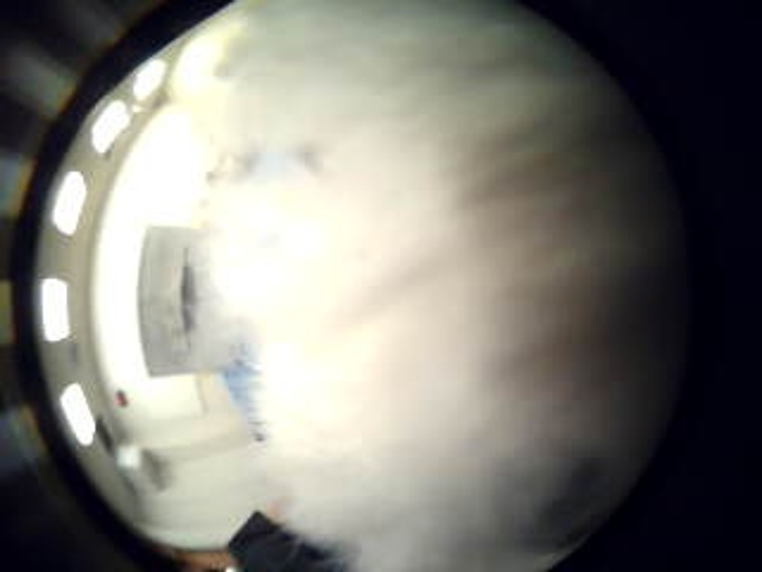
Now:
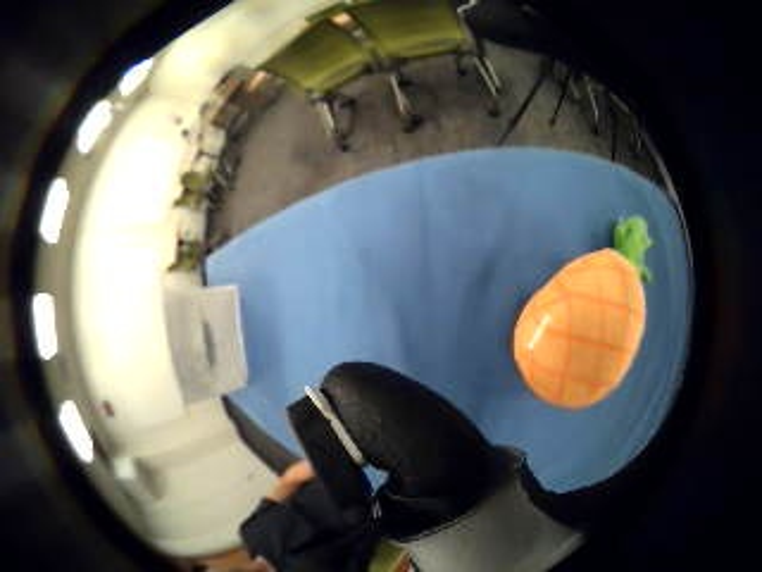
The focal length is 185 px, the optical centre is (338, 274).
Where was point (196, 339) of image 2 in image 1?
[171, 290]
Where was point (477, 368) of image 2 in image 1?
out of view
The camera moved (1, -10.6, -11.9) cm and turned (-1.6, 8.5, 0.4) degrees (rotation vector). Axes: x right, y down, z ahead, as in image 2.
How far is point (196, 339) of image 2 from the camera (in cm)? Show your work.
In image 1: (171, 290)
Lens distortion: too large to triangulate
Estimated depth ≈ 28.3 cm
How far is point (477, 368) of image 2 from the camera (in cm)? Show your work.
In image 1: out of view, so can't triangulate
Estimated depth ≈ 12.4 cm
